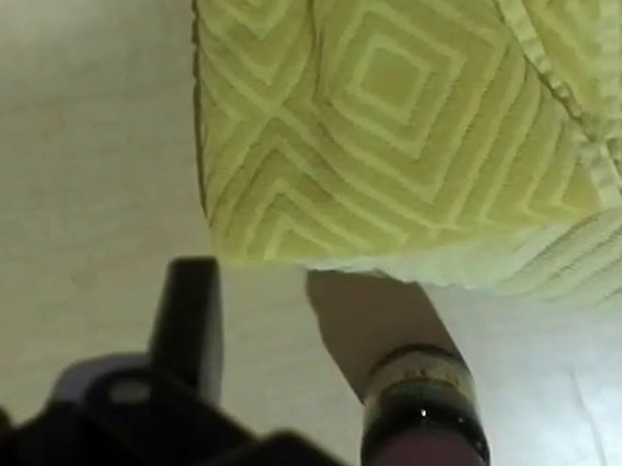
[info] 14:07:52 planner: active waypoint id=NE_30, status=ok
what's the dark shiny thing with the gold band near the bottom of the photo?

it looks like a bottle seen from above.

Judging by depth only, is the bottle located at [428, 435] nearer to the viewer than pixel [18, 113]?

Yes

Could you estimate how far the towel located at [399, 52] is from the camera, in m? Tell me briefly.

About 0.341 m.

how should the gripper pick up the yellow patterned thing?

pinch an edge and lift gently

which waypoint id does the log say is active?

NE_30

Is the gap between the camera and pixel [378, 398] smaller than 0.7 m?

Yes

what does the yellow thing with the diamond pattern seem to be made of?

it looks like soft, textured fabric.

